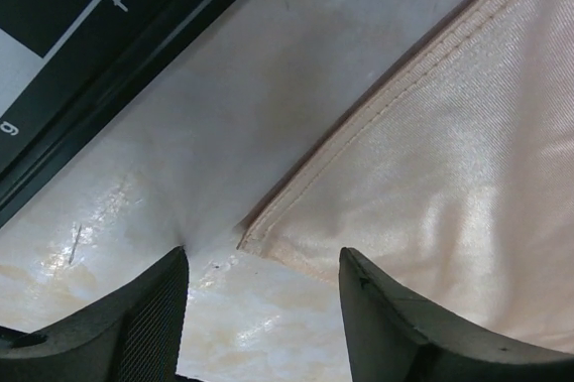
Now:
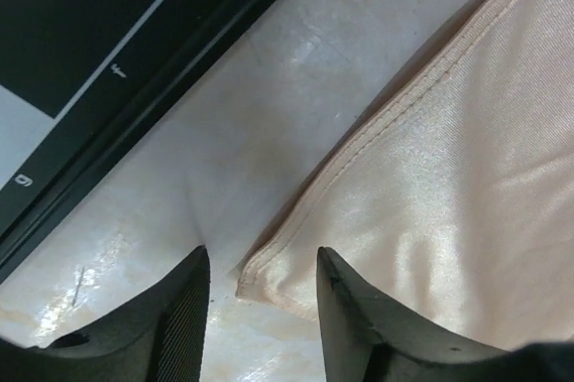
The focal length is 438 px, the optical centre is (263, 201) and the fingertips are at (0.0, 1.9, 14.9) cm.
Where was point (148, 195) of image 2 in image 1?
[152, 151]
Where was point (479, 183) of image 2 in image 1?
[530, 143]
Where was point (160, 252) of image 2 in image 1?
[164, 213]
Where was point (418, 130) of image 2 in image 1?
[465, 76]
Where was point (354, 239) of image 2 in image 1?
[379, 196]
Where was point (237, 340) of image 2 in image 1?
[241, 306]
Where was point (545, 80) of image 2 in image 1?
out of view
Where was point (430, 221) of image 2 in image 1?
[466, 181]
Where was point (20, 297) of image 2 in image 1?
[13, 252]
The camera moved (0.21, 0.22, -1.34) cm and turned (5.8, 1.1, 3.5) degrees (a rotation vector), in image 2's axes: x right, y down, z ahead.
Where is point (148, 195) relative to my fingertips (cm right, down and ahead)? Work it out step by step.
Match in image 1: (152, 151)
Lens distortion: small
Corrected for the turn = (152, 151) rotated by (-5.8, -1.1, -3.5) degrees = (142, 202)
Parallax in y = 202 - 195 = 7 px, too small to triangulate
Depth by eye: about 13.4 cm
Right of the camera = (x - centre x) * depth / focal length = (148 - 263) * 13.4 / 438 = -3.5 cm
Down from the camera = (y - centre y) * depth / focal length = (195 - 201) * 13.4 / 438 = -0.2 cm
Offset = (right, down, depth) - fingertips = (-3.5, -0.2, 13.4) - (0.0, 1.9, 14.9) = (-3.5, -2.1, -1.5) cm
Is that point where the fingertips would close? no
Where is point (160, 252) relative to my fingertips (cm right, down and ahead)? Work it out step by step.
Match in image 1: (164, 213)
Lens distortion: small
Corrected for the turn = (164, 213) rotated by (-5.8, -1.1, -3.5) degrees = (157, 264)
Parallax in y = 264 - 252 = 12 px
Pixels from centre = 264 - 201 = 63 px
Depth = (focal length * move down - pixels from centre * move ahead) / parallax = (438 * 0.22 - 63 * (-1.34)) / 12 = (96.36 - (-84.42)) / 12 = 180.78 / 12 = 15.1 cm
Right of the camera = (x - centre x) * depth / focal length = (160 - 263) * 15.1 / 438 = -3.6 cm
Down from the camera = (y - centre y) * depth / focal length = (252 - 201) * 15.1 / 438 = 1.8 cm
Offset = (right, down, depth) - fingertips = (-3.6, 1.8, 15.1) - (0.0, 1.9, 14.9) = (-3.6, -0.1, 0.2) cm
Is that point where the fingertips would close? maybe
